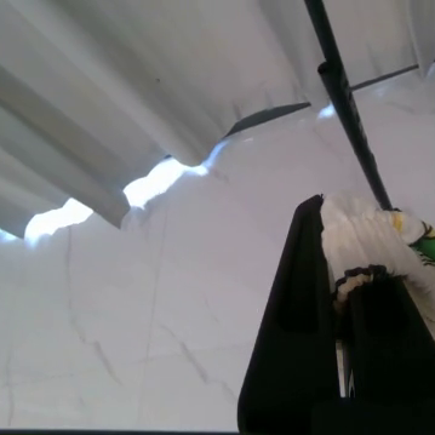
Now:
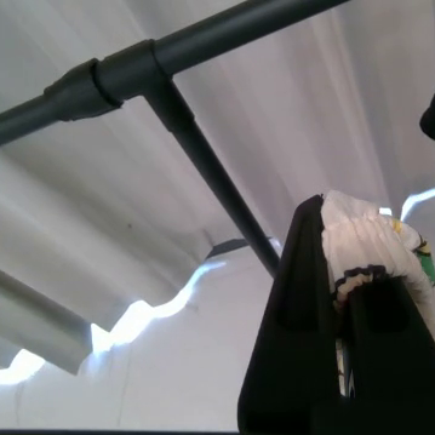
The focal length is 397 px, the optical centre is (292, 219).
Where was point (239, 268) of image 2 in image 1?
[267, 136]
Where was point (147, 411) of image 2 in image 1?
[181, 261]
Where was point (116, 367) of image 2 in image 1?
[154, 225]
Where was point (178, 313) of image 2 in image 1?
[209, 179]
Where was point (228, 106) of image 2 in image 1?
out of view
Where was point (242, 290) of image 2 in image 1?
[271, 155]
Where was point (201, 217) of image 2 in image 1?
[230, 80]
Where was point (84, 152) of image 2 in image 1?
out of view
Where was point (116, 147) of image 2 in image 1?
out of view
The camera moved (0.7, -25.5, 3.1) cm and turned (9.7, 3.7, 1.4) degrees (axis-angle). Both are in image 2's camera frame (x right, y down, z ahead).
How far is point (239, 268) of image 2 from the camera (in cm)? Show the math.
In image 1: (267, 136)
Lens distortion: small
With the camera's turn undone = (267, 136) rotated by (-9.7, -3.7, -1.4) degrees = (241, 205)
Disparity in y = 205 - 268 = -63 px
Pixels from centre = 205 - 219 = -14 px
Depth = (focal length × move down - pixels from centre × move ahead) / disparity = (397 × (-25.5) - (-14) × 3.1) / (-63) = (-10123.5 - (-43.4)) / (-63) = -10080.1 / (-63) = 160.0 cm
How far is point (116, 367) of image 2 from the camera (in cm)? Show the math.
In image 1: (154, 225)
Lens distortion: small
With the camera's turn undone = (154, 225) rotated by (-9.7, -3.7, -1.4) degrees = (123, 298)
Disparity in y = 298 - 367 = -69 px
Pixels from centre = 298 - 219 = 79 px
Depth = (focal length × move down - pixels from centre × move ahead) / disparity = (397 × (-25.5) - 79 × 3.1) / (-69) = (-10123.5 - 244.9) / (-69) = -10368.4 / (-69) = 150.3 cm
